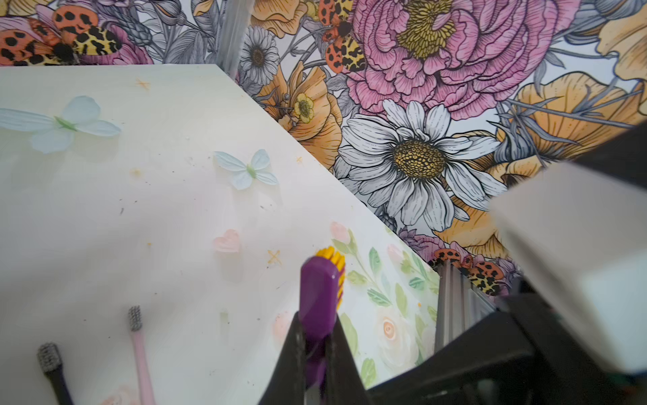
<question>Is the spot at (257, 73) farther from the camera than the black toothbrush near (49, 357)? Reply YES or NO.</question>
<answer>YES</answer>
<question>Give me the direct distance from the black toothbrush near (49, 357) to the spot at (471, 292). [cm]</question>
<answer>about 66.3cm</answer>
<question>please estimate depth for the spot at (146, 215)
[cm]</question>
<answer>about 27.9cm</answer>
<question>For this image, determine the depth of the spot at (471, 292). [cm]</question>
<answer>about 51.8cm</answer>
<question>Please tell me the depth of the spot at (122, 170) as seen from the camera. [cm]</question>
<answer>about 29.7cm</answer>
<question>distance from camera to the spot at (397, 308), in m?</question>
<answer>about 0.383m</answer>
